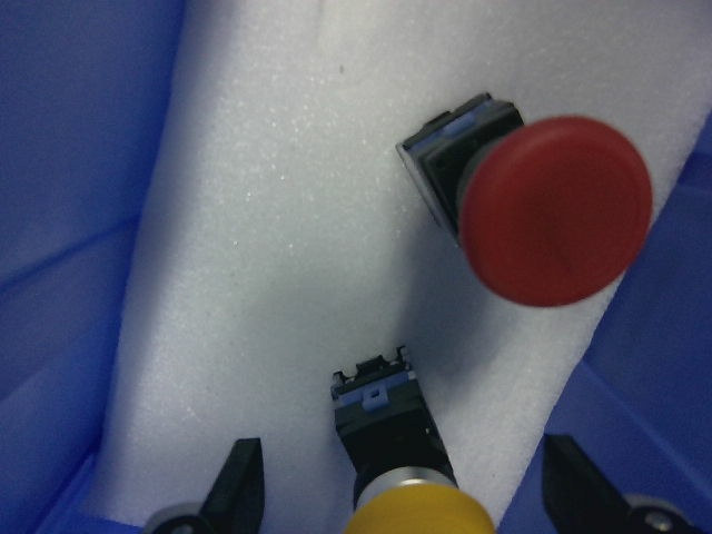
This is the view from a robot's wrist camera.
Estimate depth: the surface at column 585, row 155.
9.5 cm.
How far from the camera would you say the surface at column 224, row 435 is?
19.9 cm.
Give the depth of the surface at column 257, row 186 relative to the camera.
17.3 cm.
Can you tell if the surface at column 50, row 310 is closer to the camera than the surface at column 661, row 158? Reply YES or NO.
YES.
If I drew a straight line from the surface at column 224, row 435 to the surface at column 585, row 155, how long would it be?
16.4 cm.
